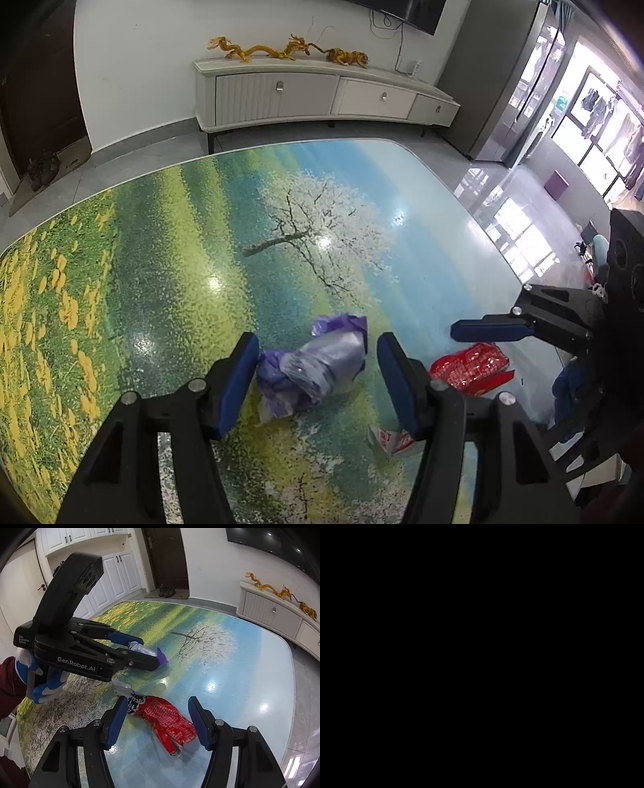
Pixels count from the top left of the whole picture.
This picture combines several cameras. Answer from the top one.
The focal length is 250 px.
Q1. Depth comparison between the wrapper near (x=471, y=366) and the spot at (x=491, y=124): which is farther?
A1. I think the spot at (x=491, y=124).

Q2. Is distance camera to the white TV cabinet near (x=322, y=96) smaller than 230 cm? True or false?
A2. true

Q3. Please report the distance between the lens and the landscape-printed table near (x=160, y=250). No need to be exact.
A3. Depth: 15 cm.

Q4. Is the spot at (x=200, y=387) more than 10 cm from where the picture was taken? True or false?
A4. false

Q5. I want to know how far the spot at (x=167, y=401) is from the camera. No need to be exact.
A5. About 7 cm from the camera.

